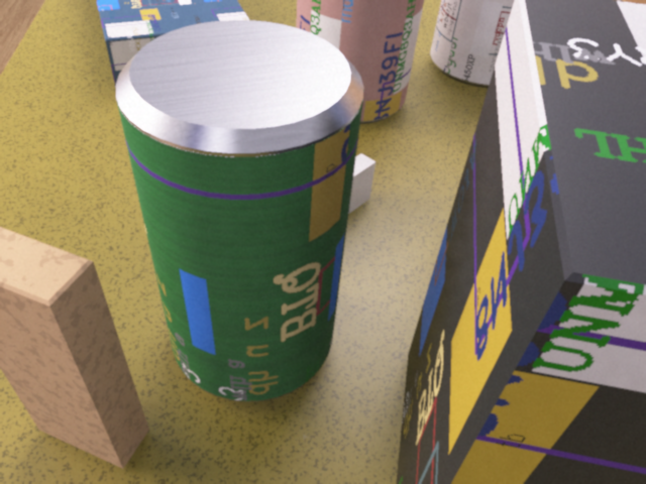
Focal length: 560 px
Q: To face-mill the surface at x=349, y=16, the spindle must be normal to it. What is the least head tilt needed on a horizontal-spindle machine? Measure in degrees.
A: 0 degrees
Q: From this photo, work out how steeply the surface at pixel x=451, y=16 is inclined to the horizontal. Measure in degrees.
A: 90 degrees
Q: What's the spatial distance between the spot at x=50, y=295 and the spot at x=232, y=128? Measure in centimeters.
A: 5.7 cm
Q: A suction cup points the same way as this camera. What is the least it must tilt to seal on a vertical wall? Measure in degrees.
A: 45 degrees
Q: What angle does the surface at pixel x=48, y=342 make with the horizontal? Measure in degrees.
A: 90 degrees
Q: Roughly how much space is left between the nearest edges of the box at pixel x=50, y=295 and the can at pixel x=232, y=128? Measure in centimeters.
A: 2.2 cm
